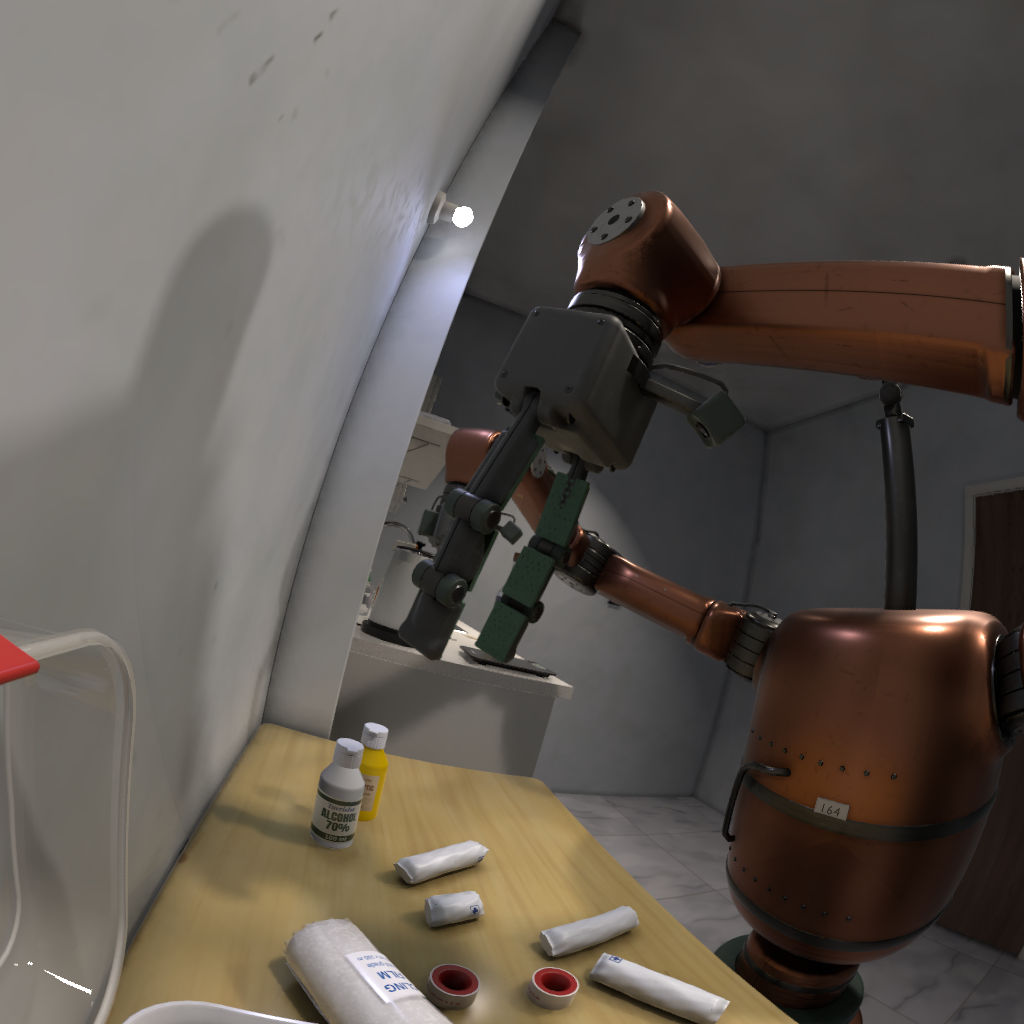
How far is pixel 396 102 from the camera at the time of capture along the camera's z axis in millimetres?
261

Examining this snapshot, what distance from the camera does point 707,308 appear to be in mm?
289

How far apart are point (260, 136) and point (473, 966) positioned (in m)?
0.492

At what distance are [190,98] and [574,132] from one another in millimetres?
1905

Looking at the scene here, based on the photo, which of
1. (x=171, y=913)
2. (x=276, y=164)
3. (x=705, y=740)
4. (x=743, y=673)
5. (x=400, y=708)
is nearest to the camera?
(x=276, y=164)

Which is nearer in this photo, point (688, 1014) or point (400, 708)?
point (688, 1014)

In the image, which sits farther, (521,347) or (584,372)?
(521,347)

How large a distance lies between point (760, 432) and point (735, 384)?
63.6 centimetres

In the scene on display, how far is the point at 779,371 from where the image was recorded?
2543 mm

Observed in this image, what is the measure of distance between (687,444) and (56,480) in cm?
326.4

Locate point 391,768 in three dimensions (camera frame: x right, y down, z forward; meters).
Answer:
(-0.167, 0.356, 0.591)

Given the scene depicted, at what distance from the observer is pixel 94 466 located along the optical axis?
118mm

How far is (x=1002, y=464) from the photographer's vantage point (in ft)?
4.727

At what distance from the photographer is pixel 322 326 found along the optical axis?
36.8cm

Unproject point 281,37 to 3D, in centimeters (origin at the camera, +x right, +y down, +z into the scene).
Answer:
(-8.4, -17.3, 10.0)

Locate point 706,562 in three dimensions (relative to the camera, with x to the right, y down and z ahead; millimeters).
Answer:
(1284, 333, 3005)

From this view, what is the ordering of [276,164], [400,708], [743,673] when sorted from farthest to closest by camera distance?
1. [400,708]
2. [743,673]
3. [276,164]

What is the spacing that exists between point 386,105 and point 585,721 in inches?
113.84

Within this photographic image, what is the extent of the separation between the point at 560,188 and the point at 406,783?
2131 millimetres

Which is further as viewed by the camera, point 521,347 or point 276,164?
point 521,347

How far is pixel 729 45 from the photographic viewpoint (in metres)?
0.871

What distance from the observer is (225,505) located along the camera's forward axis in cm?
27.2

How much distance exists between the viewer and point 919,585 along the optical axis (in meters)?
1.804
